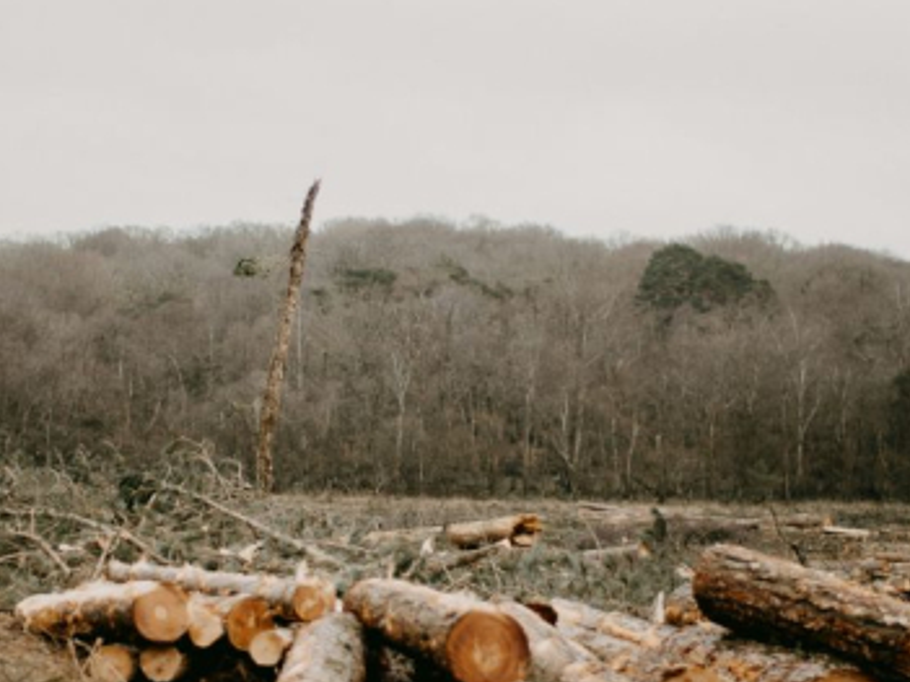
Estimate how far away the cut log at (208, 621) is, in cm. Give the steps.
Opposite edges: (200, 593), (200, 649)
Actual size: about 34.1 cm
Size in pixels = 649 - 593 = 56 px
Focal length: about 820 px
Distance from the camera = focal length * actual size / size in pixels = 820 * 34.1 / 56 = 499.3 cm
